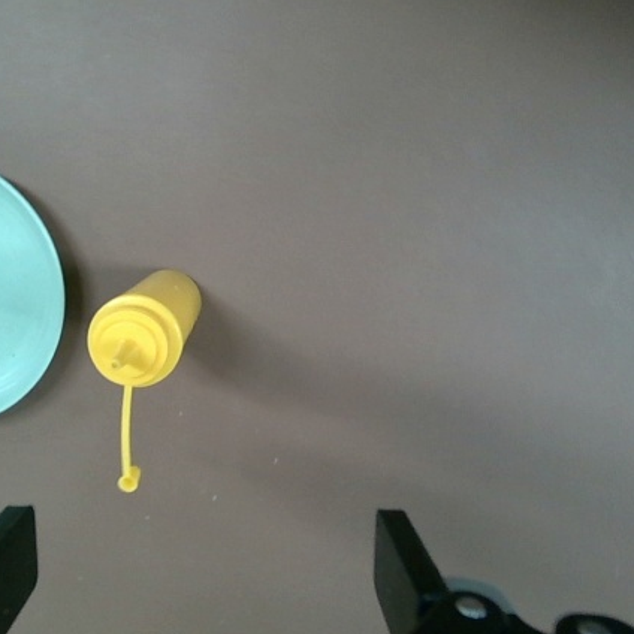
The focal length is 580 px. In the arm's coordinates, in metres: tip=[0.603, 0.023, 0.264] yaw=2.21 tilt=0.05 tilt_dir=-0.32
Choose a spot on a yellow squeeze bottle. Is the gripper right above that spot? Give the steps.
Yellow squeeze bottle: at (141, 331)
Going straight down, the gripper lands at: (245, 340)
Offset right in the image ≈ -0.044 m
Offset up in the image ≈ 0.035 m
Image right, in the arm's axes = (cos(yaw), sin(yaw)) = (cos(2.21), sin(2.21)) = (-0.597, 0.803)
Image up, in the arm's axes = (-sin(yaw), cos(yaw)) = (-0.803, -0.597)
Move = offset right × image right + offset up × image up = -0.044 × (-0.597, 0.803) + 0.035 × (-0.803, -0.597) = (-0.002, -0.056) m
Target = tip + move = (0.603, 0.023) + (-0.002, -0.056) = (0.601, -0.033) m
Distance to move = √((-0.002)² + (-0.056)²) = 0.056 m
Lined up (within 0.02 m)? 0.056 ≥ 0.02, so no
